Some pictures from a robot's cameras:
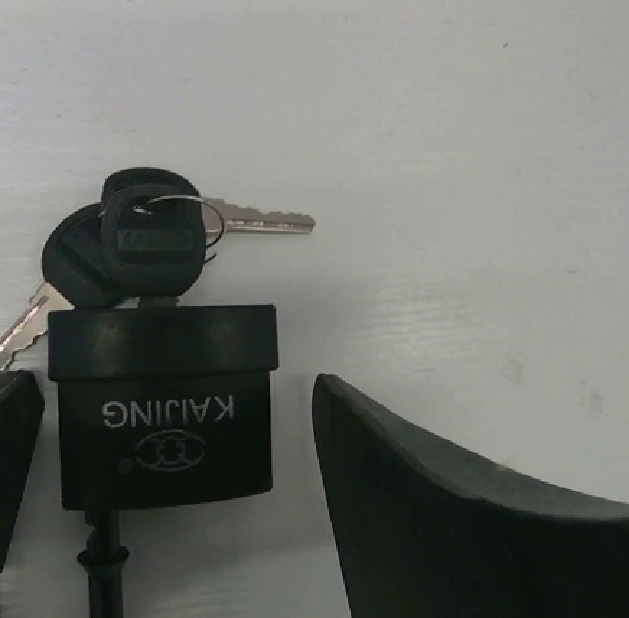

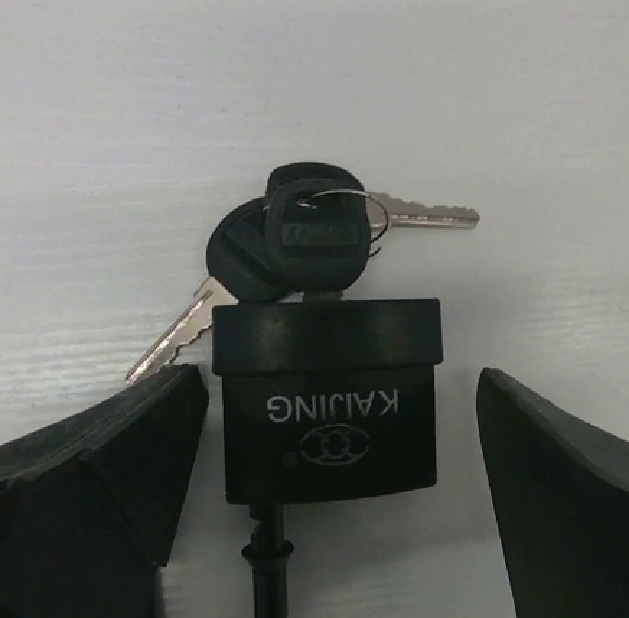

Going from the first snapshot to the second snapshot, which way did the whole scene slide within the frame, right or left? right
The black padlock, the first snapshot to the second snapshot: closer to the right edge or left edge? right edge
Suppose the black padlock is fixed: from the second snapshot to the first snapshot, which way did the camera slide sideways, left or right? right
